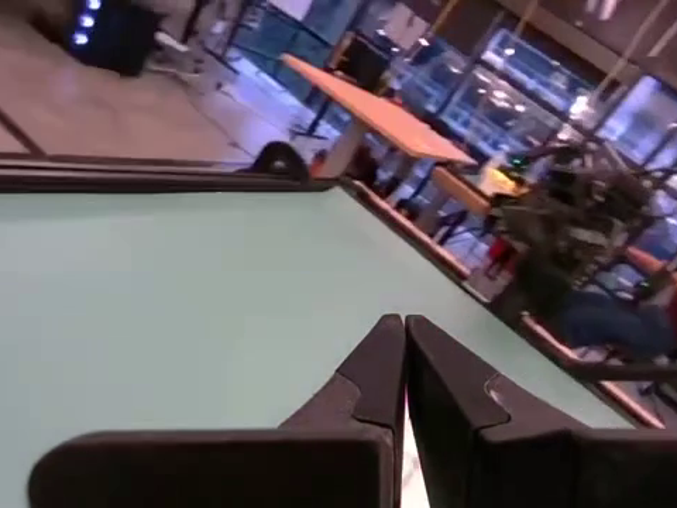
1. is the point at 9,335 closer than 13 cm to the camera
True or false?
False
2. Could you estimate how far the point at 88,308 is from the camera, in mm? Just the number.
321
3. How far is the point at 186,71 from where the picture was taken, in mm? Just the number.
3521
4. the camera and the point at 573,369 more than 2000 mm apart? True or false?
False
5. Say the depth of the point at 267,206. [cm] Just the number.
67.8
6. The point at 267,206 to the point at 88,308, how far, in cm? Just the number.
38.0
